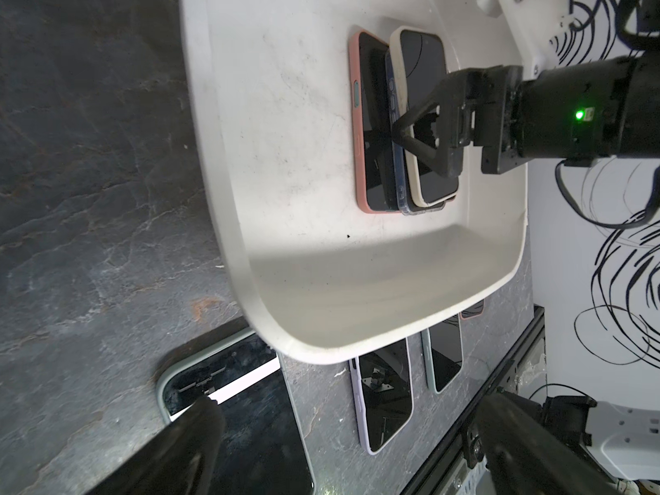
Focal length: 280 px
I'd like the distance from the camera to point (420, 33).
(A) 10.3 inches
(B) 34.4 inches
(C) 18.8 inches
A

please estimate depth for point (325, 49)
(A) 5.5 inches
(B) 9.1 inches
B

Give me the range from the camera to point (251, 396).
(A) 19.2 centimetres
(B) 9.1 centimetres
A

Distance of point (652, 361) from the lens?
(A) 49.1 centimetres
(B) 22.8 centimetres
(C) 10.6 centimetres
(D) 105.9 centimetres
A

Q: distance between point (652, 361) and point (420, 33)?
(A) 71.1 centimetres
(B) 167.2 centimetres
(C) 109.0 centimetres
A

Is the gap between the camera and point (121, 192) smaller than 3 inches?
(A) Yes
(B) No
B

